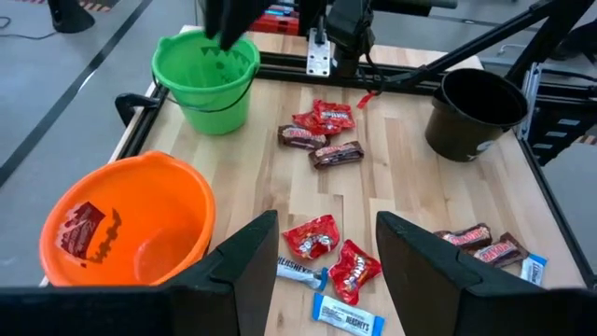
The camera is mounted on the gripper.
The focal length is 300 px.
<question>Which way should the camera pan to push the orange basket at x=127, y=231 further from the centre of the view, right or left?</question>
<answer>right</answer>
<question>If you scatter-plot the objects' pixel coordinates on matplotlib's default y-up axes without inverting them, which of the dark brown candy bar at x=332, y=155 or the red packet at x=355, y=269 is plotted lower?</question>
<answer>the dark brown candy bar</answer>
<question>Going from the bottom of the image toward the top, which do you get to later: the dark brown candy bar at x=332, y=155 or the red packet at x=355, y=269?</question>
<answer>the dark brown candy bar</answer>
